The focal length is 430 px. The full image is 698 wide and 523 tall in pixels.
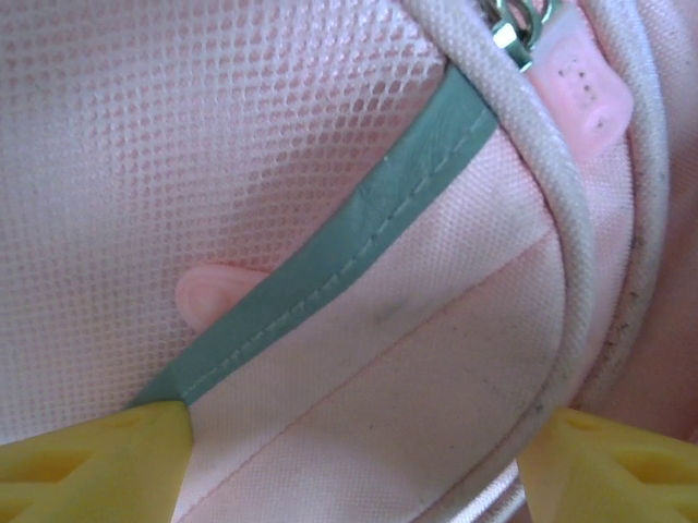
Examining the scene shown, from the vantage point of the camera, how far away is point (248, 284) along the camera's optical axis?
0.082 m

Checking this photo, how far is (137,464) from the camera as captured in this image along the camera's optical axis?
73 mm

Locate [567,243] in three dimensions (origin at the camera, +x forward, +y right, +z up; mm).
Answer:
(77, 39, 4)

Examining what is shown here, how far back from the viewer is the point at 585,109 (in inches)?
3.01

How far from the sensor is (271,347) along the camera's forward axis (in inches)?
3.29

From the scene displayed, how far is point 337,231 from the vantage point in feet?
0.247

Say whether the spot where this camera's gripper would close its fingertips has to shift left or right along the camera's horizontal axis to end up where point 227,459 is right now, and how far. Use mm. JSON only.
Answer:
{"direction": "left", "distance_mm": 28}

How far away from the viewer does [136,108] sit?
0.233 feet

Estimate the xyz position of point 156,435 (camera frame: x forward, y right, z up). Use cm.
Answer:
(8.0, -3.5, -3.2)

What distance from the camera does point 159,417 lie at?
8.2cm

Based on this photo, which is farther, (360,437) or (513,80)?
(360,437)

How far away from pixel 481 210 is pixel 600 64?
3.4 cm

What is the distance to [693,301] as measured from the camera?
92 millimetres

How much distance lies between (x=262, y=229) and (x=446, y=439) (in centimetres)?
5.6

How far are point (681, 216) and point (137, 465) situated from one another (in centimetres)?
12.0

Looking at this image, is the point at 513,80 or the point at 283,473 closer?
the point at 513,80

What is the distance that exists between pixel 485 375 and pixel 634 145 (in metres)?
0.054

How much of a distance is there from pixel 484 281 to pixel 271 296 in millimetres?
41

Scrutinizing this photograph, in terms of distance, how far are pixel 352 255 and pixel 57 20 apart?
59 millimetres

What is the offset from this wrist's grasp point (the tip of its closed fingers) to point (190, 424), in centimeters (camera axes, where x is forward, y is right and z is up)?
(0.0, -3.6, -0.1)

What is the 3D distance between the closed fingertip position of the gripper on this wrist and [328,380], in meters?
0.012

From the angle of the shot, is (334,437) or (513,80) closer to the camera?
(513,80)

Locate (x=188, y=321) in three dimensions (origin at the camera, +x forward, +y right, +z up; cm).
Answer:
(8.4, -3.1, -1.1)

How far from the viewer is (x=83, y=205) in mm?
75
